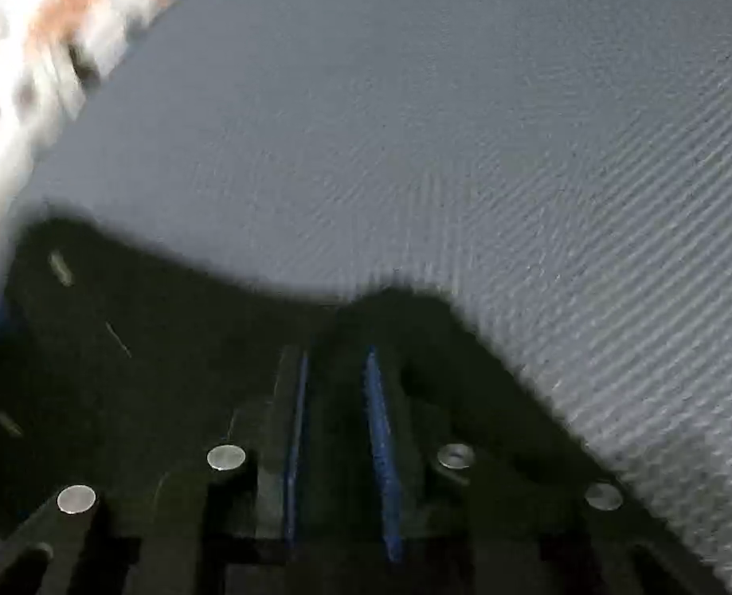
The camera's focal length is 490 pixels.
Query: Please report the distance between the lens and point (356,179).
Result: Roughly 21.7 cm
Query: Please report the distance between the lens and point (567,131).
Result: Roughly 17.7 cm
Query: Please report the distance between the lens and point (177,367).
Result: Roughly 18.8 cm
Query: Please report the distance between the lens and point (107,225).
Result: Roughly 30.7 cm
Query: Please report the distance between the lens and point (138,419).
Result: Roughly 18.4 cm
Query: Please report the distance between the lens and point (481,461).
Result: Roughly 8.2 cm
